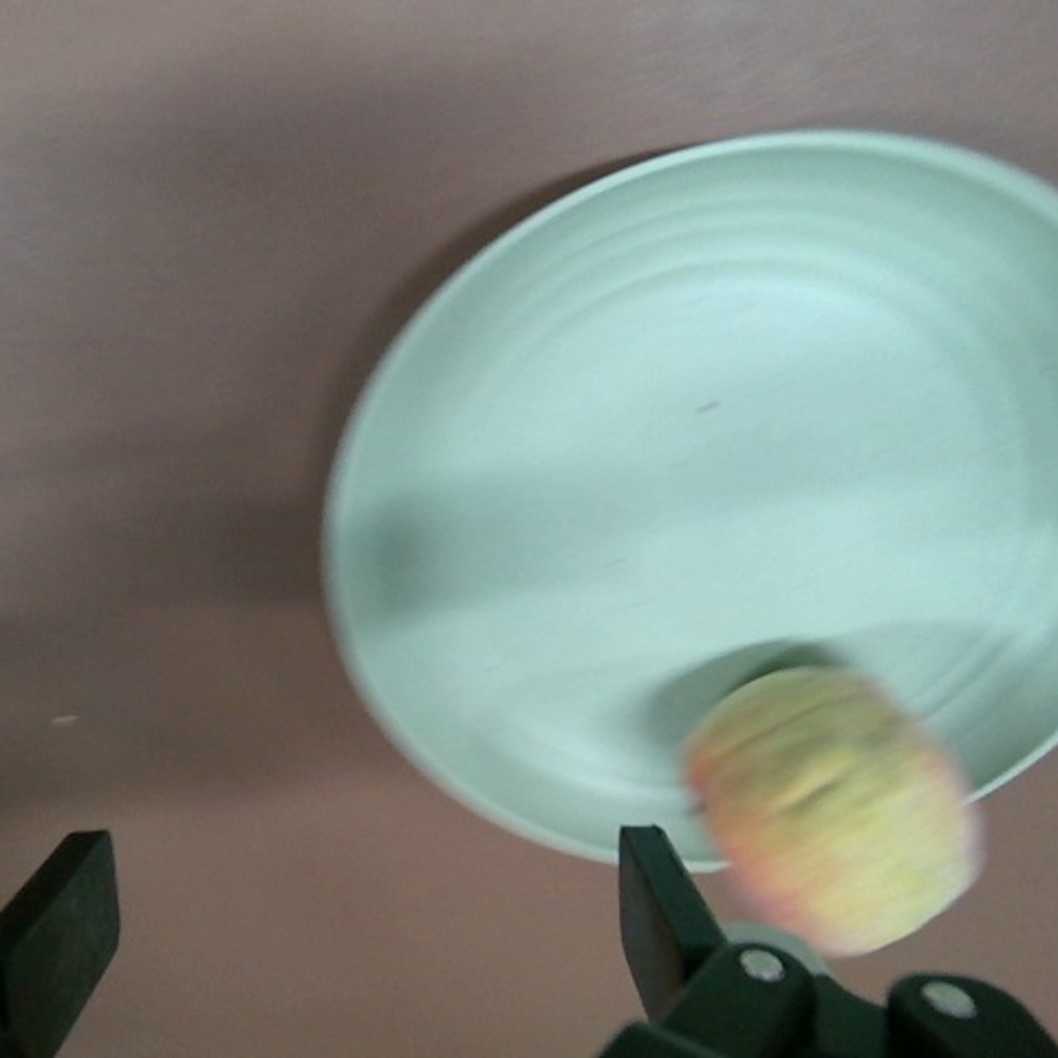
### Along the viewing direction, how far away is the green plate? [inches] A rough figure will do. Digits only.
10

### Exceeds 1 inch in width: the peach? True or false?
True.

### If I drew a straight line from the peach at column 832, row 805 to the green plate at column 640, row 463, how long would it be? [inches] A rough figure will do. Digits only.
4

